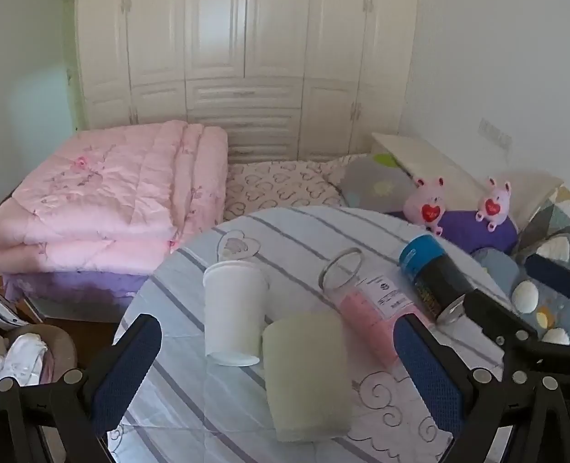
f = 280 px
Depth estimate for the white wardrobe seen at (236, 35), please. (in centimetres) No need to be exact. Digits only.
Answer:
144
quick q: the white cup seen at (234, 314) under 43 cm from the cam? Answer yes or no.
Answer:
Yes
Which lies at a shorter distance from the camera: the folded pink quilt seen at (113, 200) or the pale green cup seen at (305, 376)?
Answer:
pale green cup
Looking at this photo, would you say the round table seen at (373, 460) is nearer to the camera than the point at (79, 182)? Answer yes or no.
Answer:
Yes
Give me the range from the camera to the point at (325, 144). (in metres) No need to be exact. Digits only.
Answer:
2.00
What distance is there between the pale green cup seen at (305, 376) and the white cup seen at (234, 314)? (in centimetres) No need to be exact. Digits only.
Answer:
9
